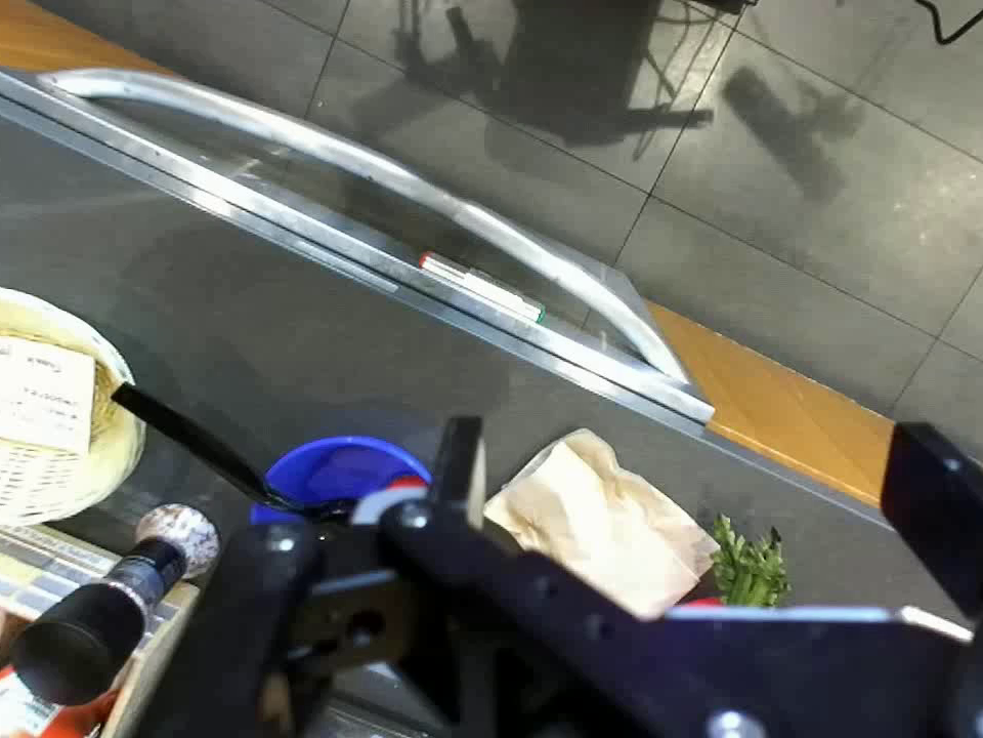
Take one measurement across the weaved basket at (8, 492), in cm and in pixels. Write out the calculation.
Actual size ≈ 16.3 cm
Edge pixels: (20, 292), (20, 526)
Size in the image = 526 - 292 = 234 px
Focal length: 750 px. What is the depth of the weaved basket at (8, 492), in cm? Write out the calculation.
Distance = focal length · actual size / size in the image = 750 · 16.3 / 234 = 52.2 cm
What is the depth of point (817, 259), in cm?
140.3
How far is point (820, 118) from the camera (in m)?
1.346
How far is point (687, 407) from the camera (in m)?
0.581
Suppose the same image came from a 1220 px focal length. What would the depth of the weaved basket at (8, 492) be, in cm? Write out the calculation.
Distance = focal length · actual size / size in the image = 1220 · 16.3 / 234 = 85.0 cm
